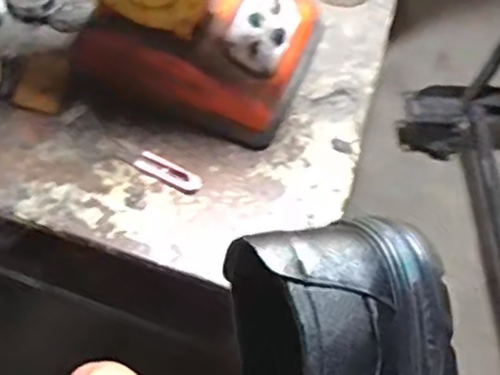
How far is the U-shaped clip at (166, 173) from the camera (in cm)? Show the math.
Edges: (136, 157), (199, 190)
Actual size ≈ 7.2 cm
Apparent size = √((199 - 136)² + (190 - 157)²) = 71 px
Focal length ≈ 640 px
Depth = focal length × actual size / apparent size = 640 × 7.2 / 71 = 64.9 cm
